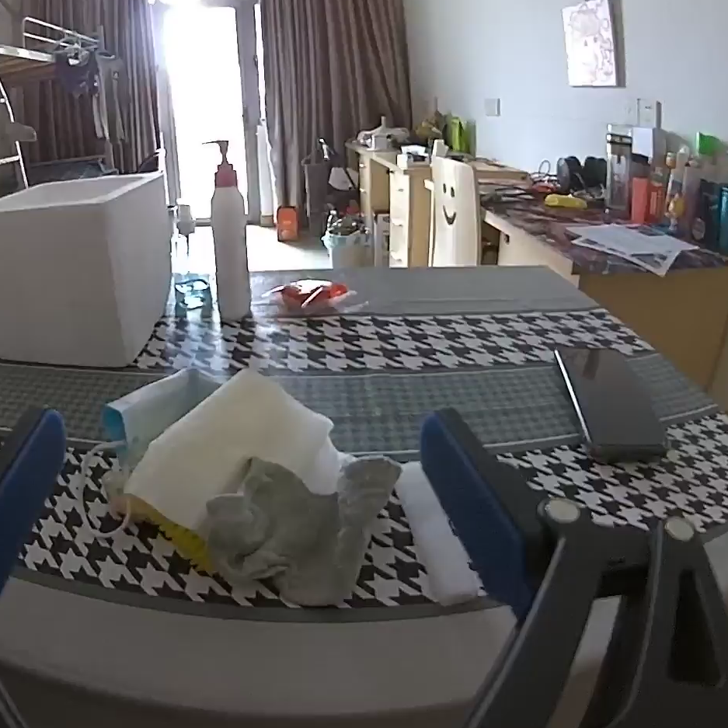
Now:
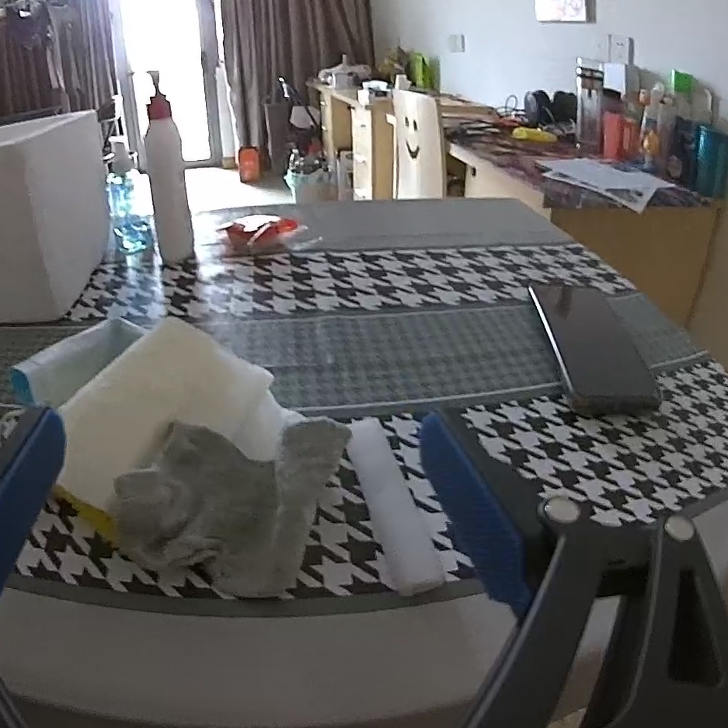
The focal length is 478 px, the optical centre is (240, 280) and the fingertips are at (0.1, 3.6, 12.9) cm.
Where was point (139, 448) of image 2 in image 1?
[223, 479]
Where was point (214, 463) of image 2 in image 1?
[284, 494]
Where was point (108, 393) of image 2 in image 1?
[196, 432]
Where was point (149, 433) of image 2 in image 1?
[231, 466]
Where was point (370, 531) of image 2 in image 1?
[414, 554]
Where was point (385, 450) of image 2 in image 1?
[427, 488]
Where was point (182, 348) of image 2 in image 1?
[258, 396]
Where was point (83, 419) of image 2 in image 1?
[173, 452]
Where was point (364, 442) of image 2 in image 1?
[409, 482]
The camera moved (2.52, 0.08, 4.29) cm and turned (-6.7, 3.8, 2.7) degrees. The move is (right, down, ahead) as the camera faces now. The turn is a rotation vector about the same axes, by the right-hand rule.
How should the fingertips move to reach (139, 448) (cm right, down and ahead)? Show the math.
In image 1: (223, 479)
Lens distortion: too large to triangulate
Depth by eye ≈ 20.6 cm
Right of the camera ≈ -4.6 cm
Down from the camera ≈ 7.7 cm
From the fingertips = (right, down, depth) − fingertips = (-4.6, 7.7, 20.6) − (0.1, 3.6, 12.9) = (-4.7, 4.1, 7.7) cm
Would the fingertips close on that exact spot? no
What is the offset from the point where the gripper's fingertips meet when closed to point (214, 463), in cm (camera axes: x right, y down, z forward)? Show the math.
In image 1: (284, 494)
Lens distortion: too large to triangulate
Depth by eye ≈ 21.6 cm
Right of the camera ≈ -1.3 cm
Down from the camera ≈ 8.7 cm
From the fingertips = (right, down, depth) − fingertips = (-1.3, 8.7, 21.6) − (0.1, 3.6, 12.9) = (-1.4, 5.1, 8.7) cm
Would the fingertips close on that exact spot? no
